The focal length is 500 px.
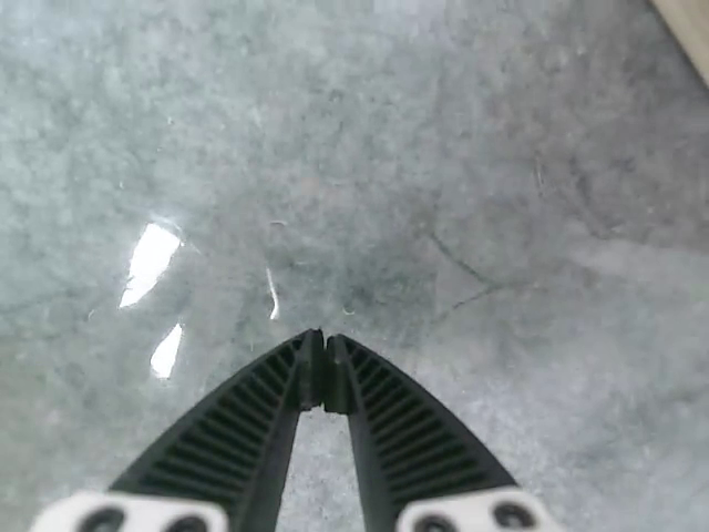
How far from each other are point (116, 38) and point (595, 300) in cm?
14.2

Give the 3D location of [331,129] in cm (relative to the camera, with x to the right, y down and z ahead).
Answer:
(-0.9, -3.5, 12.9)

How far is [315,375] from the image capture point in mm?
120

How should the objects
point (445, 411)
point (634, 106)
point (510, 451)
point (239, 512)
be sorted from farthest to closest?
point (510, 451) > point (634, 106) > point (445, 411) > point (239, 512)

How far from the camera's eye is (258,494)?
8.3 centimetres

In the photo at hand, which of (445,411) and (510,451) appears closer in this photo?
(445,411)

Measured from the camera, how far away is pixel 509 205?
0.132m

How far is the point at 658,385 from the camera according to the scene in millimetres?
141

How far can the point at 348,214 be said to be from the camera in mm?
133

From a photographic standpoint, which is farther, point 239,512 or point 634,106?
point 634,106

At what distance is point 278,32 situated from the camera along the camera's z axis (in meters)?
0.125

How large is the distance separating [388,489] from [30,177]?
4.79 inches

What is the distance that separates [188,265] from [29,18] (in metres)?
0.073

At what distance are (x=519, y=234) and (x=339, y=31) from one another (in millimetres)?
69

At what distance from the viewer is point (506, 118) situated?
12.7cm

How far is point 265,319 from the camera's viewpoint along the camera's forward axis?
0.458 feet

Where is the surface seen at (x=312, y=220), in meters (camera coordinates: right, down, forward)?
(-0.014, -0.013, 0.134)

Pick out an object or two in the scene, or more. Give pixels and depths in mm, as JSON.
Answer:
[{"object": "grey table", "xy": [478, 166], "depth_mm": 130}]
